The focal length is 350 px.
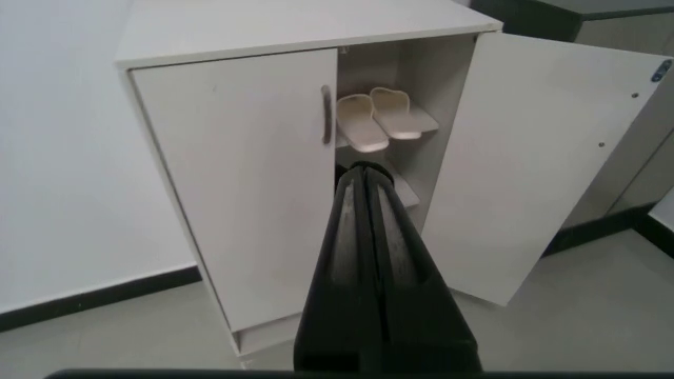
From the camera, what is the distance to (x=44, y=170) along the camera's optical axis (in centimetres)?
73.3

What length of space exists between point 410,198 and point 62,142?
772 mm

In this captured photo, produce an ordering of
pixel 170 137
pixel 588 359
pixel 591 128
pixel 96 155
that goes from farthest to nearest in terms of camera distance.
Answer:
pixel 588 359 > pixel 96 155 > pixel 591 128 > pixel 170 137

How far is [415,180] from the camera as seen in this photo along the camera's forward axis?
2.847 ft

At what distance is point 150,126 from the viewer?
436mm

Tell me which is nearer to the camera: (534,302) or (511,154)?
(511,154)

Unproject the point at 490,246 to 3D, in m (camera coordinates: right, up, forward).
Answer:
(0.363, -0.123, 0.804)

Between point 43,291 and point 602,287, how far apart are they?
1.732 meters

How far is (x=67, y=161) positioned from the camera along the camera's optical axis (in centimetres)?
73.6

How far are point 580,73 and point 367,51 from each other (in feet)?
1.415

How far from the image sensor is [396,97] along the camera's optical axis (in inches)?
28.63

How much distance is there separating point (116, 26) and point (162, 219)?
0.475m

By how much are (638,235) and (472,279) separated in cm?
93.4

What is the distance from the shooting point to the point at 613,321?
1.101 metres

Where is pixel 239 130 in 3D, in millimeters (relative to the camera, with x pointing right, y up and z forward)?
(-134, 90, 487)

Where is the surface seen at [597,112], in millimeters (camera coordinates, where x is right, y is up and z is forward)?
(422, 131, 550)

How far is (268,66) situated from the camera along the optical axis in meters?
0.444

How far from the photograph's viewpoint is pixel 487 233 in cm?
78.2

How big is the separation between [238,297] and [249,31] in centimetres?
53.6

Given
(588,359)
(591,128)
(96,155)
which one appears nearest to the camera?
(591,128)

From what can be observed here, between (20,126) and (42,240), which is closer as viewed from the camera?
(20,126)

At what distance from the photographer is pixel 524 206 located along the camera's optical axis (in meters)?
0.708

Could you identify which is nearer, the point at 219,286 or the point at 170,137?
the point at 170,137
